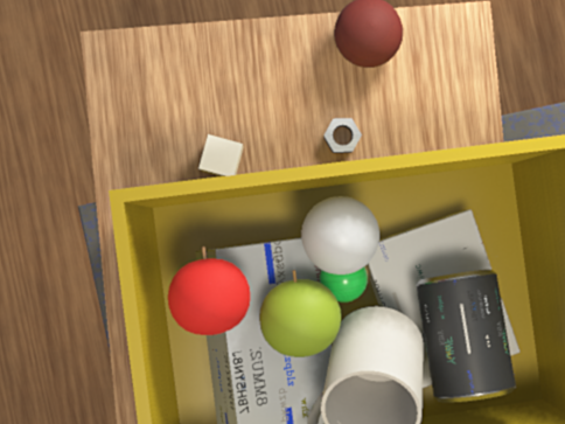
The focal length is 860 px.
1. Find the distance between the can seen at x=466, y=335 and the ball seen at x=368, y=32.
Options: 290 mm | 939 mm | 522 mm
290 mm
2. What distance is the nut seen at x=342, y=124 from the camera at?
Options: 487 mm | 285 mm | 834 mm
834 mm
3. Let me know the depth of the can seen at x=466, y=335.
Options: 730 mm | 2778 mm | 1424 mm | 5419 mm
730 mm
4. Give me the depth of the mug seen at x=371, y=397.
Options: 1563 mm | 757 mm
757 mm
